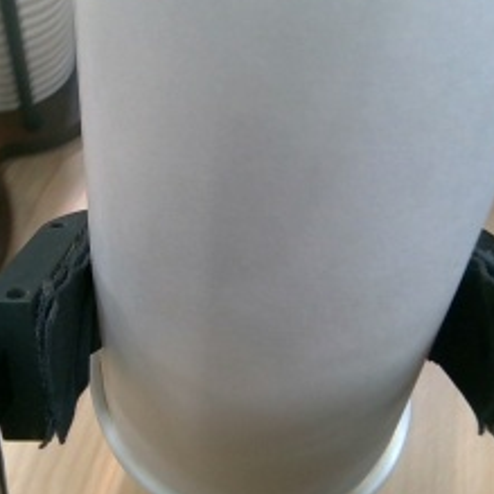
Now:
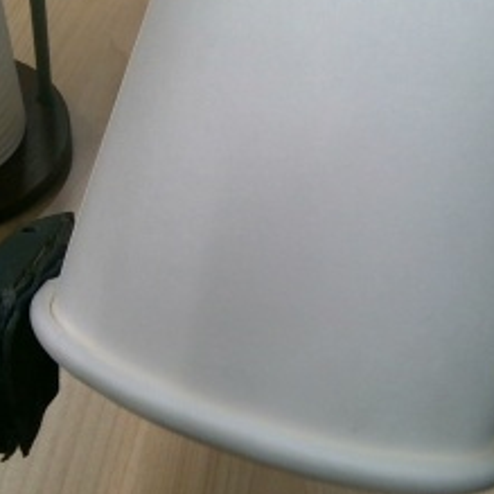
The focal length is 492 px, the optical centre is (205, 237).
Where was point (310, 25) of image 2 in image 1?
out of view
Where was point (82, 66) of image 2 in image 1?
hidden
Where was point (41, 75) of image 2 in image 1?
hidden
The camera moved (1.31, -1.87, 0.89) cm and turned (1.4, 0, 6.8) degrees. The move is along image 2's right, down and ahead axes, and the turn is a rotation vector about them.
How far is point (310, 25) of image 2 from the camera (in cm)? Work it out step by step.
Same point in image 1: out of view, so can't triangulate
Depth by eye ≈ 5.5 cm
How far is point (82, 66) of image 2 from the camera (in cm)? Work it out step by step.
Same point in image 1: hidden, so can't triangulate
Depth by eye ≈ 27.9 cm
